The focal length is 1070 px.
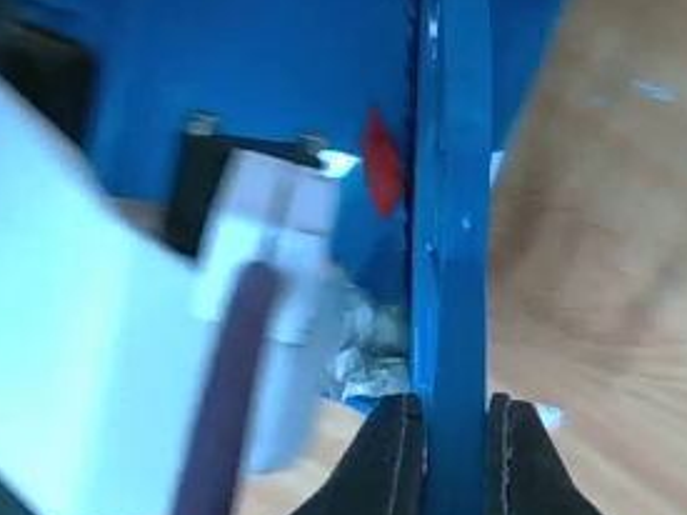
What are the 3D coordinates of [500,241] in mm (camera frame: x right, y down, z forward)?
(40, -4, 270)

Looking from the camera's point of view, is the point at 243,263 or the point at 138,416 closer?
the point at 243,263

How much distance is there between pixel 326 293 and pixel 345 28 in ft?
0.394

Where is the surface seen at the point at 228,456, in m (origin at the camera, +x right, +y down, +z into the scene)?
(-0.014, 0.025, 0.133)

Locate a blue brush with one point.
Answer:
(450,208)

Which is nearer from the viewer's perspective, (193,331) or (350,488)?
(350,488)

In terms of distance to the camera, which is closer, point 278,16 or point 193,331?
point 193,331

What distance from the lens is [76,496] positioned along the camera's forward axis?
0.548 ft

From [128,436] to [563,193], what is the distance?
13.5 cm

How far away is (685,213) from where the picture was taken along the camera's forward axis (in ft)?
0.810

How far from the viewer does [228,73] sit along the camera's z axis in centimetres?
28.9

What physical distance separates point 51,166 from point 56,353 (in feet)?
0.091

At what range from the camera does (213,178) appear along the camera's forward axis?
0.157 metres

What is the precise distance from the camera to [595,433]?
0.901 ft

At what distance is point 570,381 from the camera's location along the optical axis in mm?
273

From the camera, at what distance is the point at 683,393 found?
261 millimetres

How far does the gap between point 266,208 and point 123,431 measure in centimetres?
4.5

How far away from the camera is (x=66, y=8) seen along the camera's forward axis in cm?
27.8

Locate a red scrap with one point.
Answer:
[380,161]
